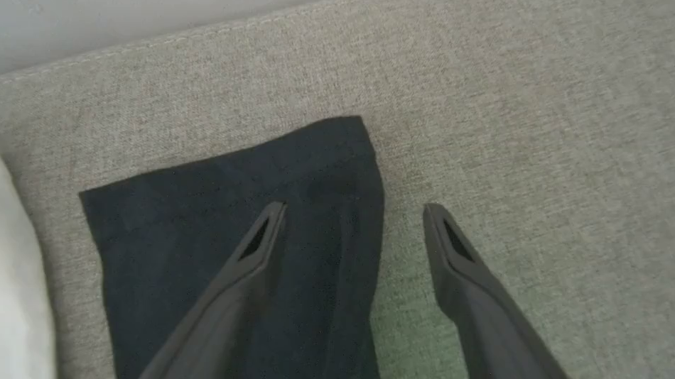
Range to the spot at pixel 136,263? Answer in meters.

0.139

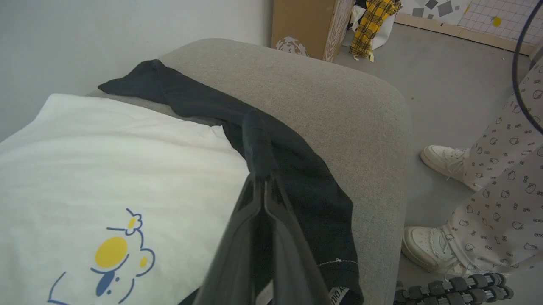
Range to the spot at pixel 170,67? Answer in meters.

0.358

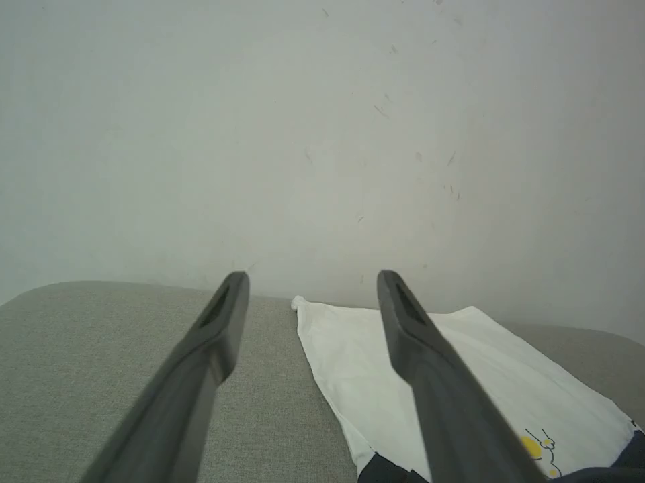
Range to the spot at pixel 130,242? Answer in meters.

0.627

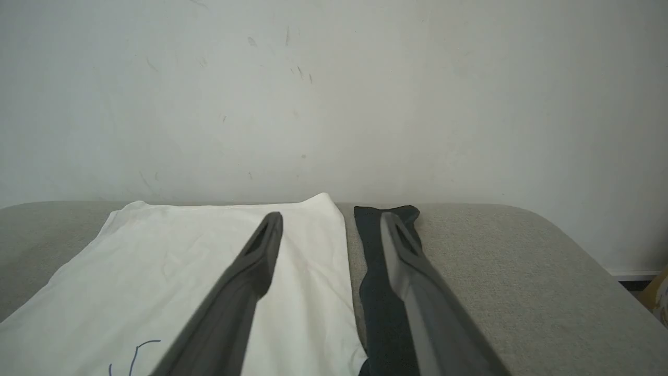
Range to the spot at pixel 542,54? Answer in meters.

0.405

